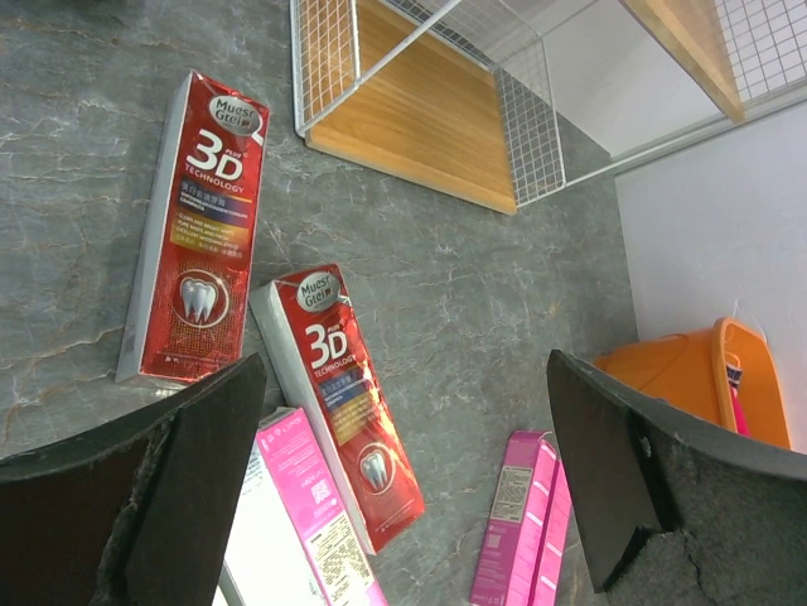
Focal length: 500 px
Q: To slide the red carton at (183, 331) toward the centre of the photo, which side of it should I push, left or right?
Options: left | right
A: left
Q: If the robot kept only the left half of the image, would the red carton at (183, 331) still be visible?
Options: no | yes
A: yes
